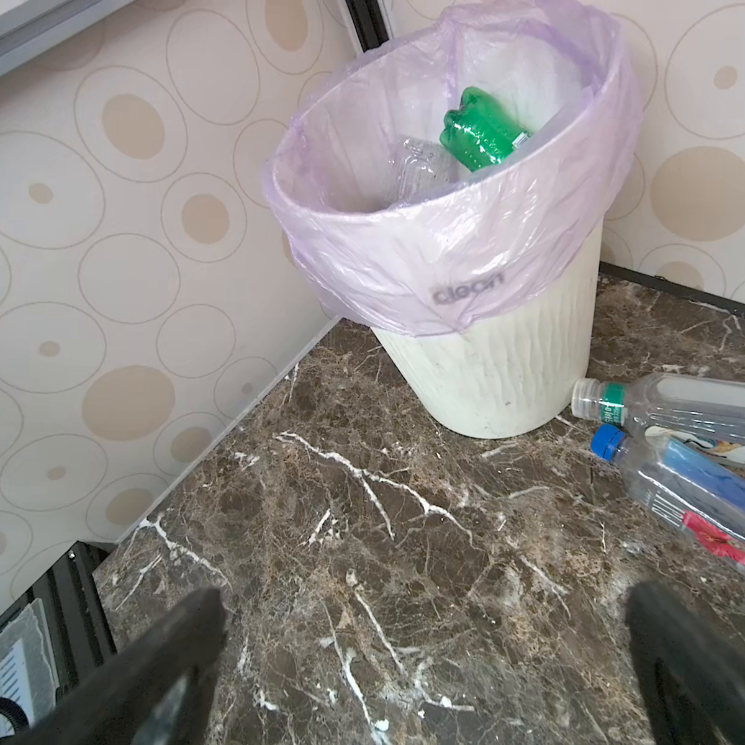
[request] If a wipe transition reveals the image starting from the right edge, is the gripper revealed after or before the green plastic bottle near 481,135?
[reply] after
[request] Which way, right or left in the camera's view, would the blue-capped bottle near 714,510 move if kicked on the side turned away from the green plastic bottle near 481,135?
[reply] left
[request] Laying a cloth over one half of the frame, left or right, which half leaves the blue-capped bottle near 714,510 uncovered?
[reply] left
